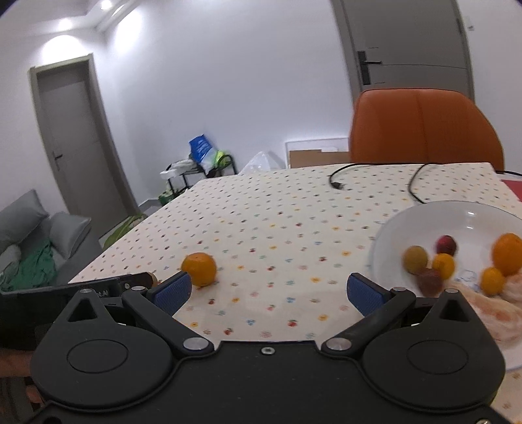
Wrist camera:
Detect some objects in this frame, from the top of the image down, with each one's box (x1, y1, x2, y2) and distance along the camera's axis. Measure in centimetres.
brown leather chair: [350, 89, 504, 171], 52.9 cm
blue plastic bag: [189, 135, 217, 174], 184.6 cm
cardboard box: [289, 150, 351, 168], 167.7 cm
white plate: [370, 201, 522, 371], 19.7 cm
gray cushion: [50, 212, 91, 259], 120.7 cm
dark red fruit: [436, 235, 457, 256], 18.8 cm
small yellow fruit: [402, 246, 428, 275], 18.5 cm
orange fruit: [181, 252, 217, 287], 24.4 cm
orange fruit: [432, 253, 455, 280], 16.9 cm
dark red fruit: [415, 268, 443, 297], 16.1 cm

